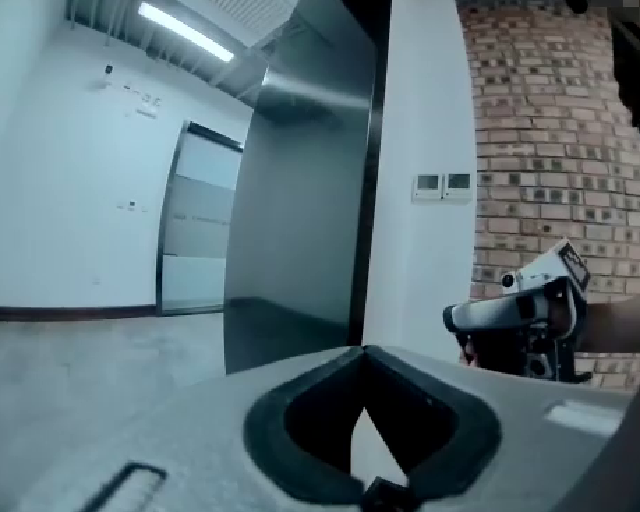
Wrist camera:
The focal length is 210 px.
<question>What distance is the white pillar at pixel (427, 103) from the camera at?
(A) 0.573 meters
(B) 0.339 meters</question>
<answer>(A) 0.573 meters</answer>
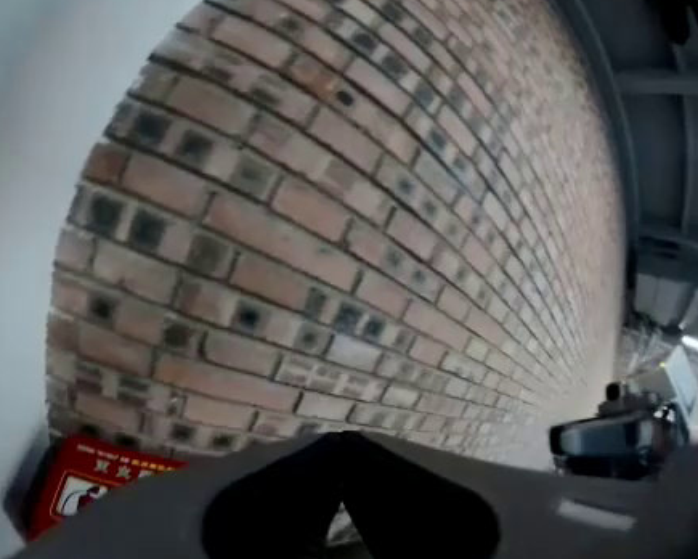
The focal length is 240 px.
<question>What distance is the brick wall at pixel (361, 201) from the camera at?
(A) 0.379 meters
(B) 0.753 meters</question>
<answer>(A) 0.379 meters</answer>
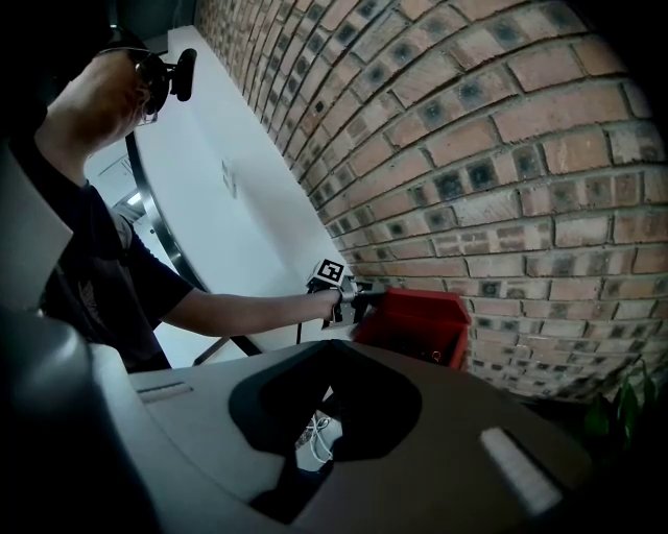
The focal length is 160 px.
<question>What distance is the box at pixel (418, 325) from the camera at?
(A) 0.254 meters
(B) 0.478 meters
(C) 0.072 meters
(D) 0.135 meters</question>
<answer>(B) 0.478 meters</answer>
